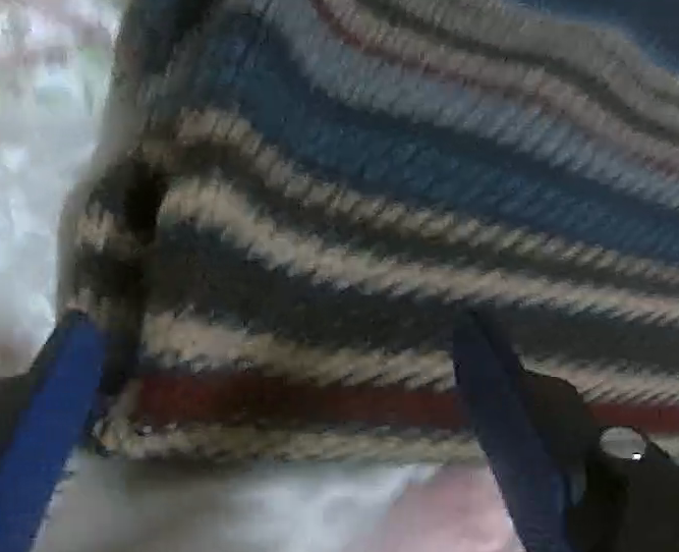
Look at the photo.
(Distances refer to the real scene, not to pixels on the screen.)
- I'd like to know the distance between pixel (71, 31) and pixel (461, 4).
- 0.140 metres
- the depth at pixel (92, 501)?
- Roughly 0.128 metres from the viewpoint.
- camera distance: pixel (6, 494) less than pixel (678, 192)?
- yes
